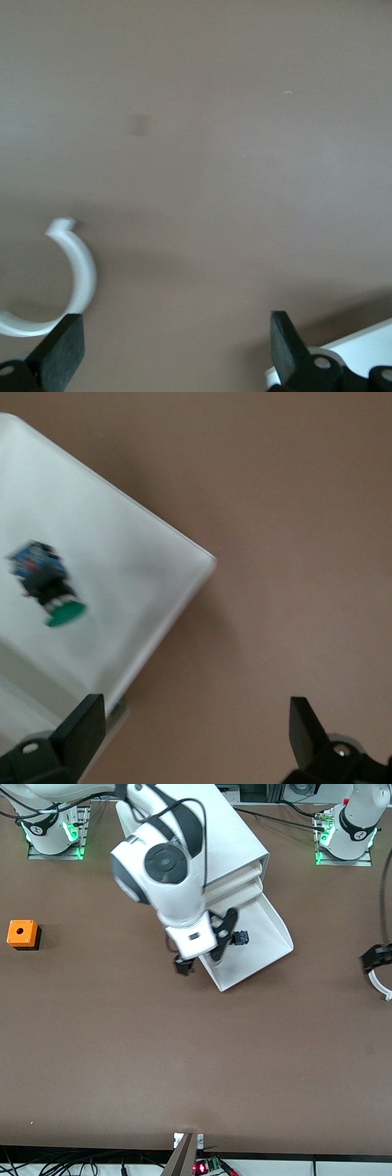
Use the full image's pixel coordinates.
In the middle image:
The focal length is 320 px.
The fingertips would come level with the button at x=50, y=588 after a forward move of 14.2 cm.
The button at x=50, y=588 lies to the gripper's left.
